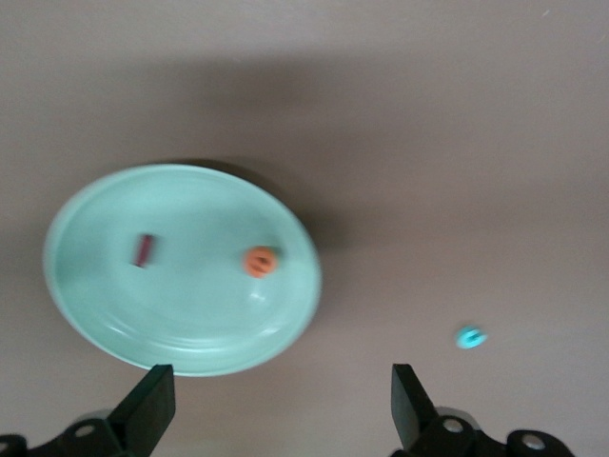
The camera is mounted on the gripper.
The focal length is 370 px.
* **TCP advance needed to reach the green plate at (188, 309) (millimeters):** 156
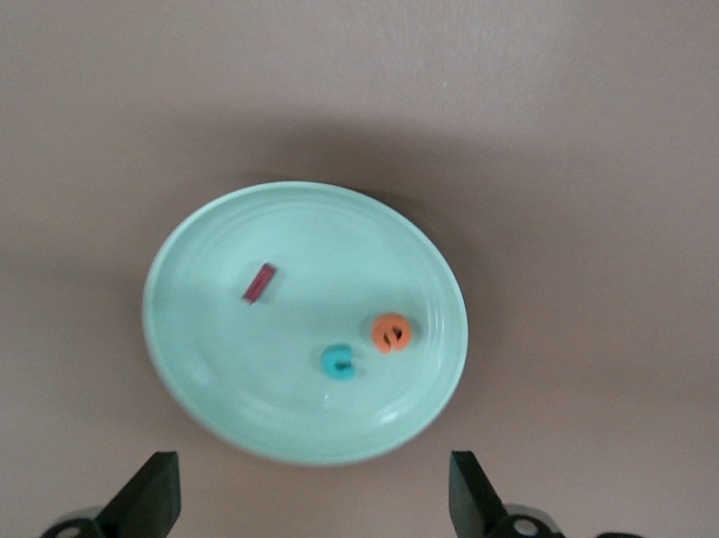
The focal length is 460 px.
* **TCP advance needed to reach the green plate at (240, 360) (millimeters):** 151
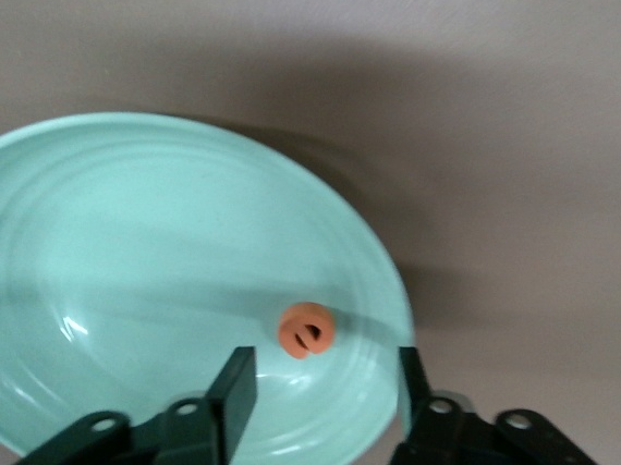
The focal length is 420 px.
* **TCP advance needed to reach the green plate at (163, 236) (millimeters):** 16
